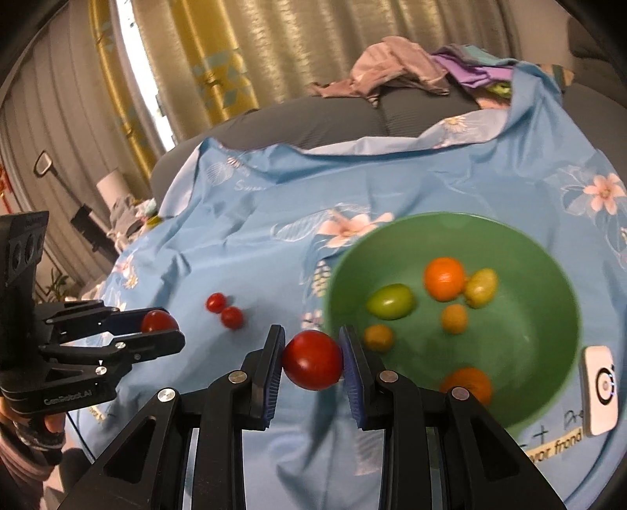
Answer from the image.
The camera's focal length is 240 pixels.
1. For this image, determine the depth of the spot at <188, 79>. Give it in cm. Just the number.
73.2
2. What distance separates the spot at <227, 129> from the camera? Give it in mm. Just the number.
570
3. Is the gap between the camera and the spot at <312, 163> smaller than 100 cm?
yes
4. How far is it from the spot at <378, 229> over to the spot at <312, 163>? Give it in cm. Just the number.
40.7
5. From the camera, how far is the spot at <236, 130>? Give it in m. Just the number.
0.560
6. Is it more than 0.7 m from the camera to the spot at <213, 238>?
no
